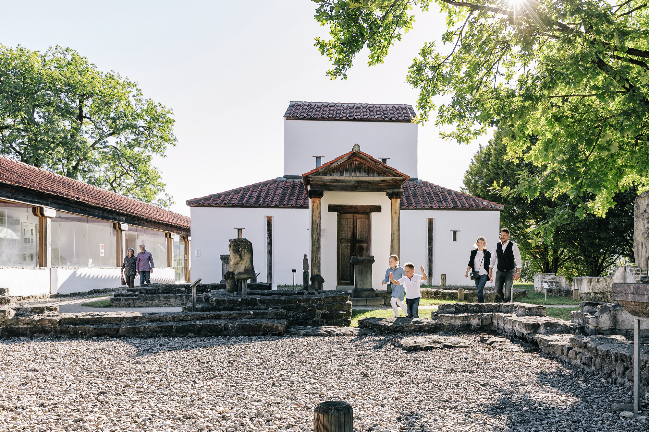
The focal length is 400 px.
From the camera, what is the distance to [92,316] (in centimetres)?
751

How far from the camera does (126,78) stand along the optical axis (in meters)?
28.9

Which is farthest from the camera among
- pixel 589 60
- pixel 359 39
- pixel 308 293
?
pixel 308 293

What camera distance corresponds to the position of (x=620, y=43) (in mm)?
6375

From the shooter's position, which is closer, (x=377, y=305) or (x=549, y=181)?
(x=549, y=181)

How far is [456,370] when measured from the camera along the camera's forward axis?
4.92 m

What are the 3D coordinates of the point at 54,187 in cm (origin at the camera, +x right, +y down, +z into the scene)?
(-978, -102, 1452)

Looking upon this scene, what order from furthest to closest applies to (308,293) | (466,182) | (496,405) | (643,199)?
(466,182) → (308,293) → (643,199) → (496,405)

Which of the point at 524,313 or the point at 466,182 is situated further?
the point at 466,182

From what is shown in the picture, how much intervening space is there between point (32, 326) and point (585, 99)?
1233cm

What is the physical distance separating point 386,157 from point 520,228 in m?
12.3

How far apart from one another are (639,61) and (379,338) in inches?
283

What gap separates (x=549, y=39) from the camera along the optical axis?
29.7ft

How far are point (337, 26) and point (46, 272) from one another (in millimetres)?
12906

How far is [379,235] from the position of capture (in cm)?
1461

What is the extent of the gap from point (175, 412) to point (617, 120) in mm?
8693

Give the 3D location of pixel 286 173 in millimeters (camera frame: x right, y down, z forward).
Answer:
(-1978, -2225, 20984)

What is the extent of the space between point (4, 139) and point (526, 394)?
94.8ft

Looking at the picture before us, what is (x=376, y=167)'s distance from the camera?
12.0 meters

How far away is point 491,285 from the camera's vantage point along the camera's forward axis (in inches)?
592

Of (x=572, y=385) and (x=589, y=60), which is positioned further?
(x=589, y=60)

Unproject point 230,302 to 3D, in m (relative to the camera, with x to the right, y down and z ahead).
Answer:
(-1.99, 1.83, 8.45)

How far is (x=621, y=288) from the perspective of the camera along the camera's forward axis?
10.3ft
